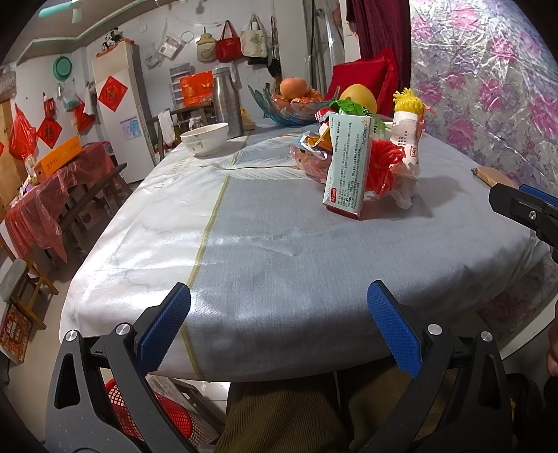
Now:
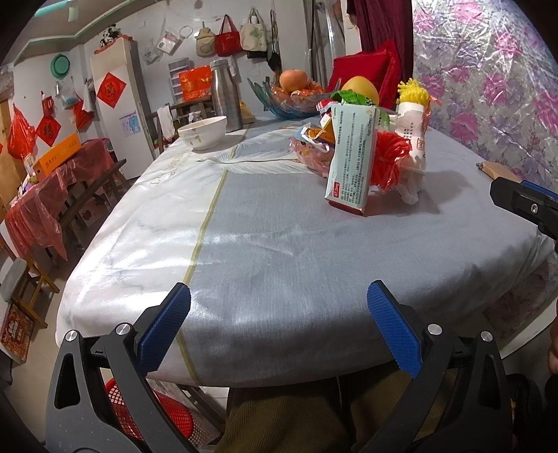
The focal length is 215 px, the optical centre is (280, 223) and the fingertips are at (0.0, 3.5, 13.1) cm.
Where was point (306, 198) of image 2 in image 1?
[305, 202]
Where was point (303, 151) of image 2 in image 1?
[303, 158]
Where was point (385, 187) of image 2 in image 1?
[380, 193]
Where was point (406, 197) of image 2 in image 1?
[399, 201]
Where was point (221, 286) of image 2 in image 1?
[224, 284]
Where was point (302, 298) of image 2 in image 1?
[301, 295]
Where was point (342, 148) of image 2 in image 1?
[339, 156]
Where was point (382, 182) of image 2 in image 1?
[377, 188]
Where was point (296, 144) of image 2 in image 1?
[296, 152]
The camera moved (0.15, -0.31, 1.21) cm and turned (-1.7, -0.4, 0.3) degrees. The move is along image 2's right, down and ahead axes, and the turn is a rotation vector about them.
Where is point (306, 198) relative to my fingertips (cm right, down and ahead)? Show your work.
Match in image 1: (305, 202)
Lens distortion: small
Without the rotation = (305, 202) rotated by (1.7, 0.4, -0.3) degrees = (306, 195)
Shift in y = 195 - 198 = -3 px, too small to triangulate
Estimated depth: about 24.0 cm
Right of the camera = (x - centre x) * depth / focal length = (306 - 280) * 24.0 / 215 = 2.9 cm
Down from the camera = (y - centre y) * depth / focal length = (198 - 223) * 24.0 / 215 = -2.8 cm
Offset = (right, down, depth) - fingertips = (2.9, -2.8, 24.0) - (0.0, 3.5, 13.1) = (2.9, -6.3, 10.9) cm
Between the fingers? no
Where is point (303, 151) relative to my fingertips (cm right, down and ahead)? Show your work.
Match in image 1: (303, 158)
Lens distortion: small
Without the rotation = (303, 158) rotated by (1.7, 0.4, -0.3) degrees = (304, 151)
Shift in x = 304 - 303 = 1 px, too small to triangulate
Estimated depth: about 25.8 cm
Right of the camera: about 3.0 cm
Down from the camera: about -9.0 cm
Offset = (right, down, depth) - fingertips = (3.0, -9.0, 25.8) - (0.0, 3.5, 13.1) = (3.0, -12.5, 12.7) cm
Between the fingers? no
